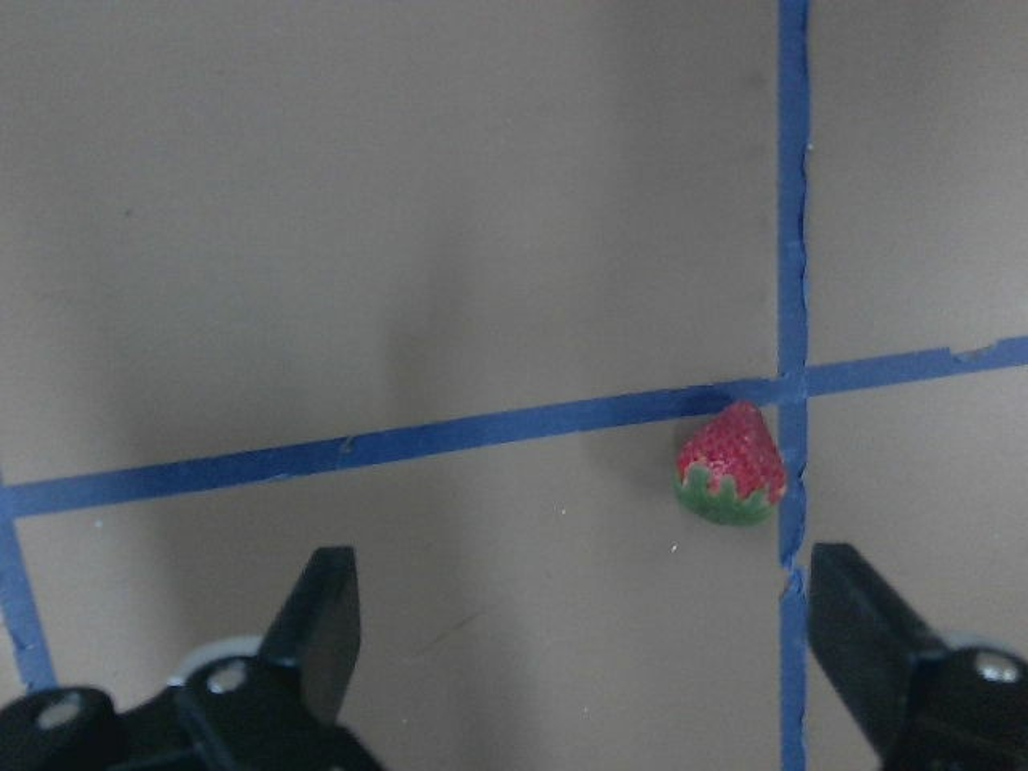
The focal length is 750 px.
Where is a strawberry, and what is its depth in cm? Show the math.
Position in the image: (730, 465)
Edges: (706, 427), (752, 524)
Span in pixels = √((752 − 706)² + (524 − 427)²) = 107 px
True span ≈ 3.1 cm
Distance = focal length × true span / span in pixels = 750 × 3.1 / 107 = 21.7 cm
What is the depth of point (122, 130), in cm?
19.3
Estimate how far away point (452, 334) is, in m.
0.22
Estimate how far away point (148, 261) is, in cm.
20.1
